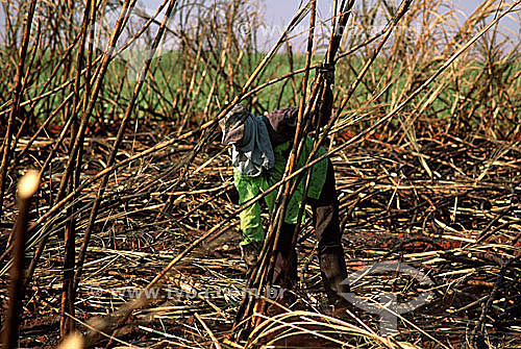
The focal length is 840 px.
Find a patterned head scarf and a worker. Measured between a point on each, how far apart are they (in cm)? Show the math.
Patterned head scarf: pixel (247, 142), depth ~ 480.8 cm
Worker: pixel (264, 173), depth ~ 495.5 cm
Difference across the image ~ 20.2 cm
Depth difference = 495.5 - 480.8 = 14.7 cm
Straight-line distance = sqrt(difference across the image**2 + depth difference**2) = sqrt(20.2**2 + 14.7**2) = 25.0 cm
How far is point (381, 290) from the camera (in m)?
5.37
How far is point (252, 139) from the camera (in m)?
4.81
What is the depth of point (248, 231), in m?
4.91
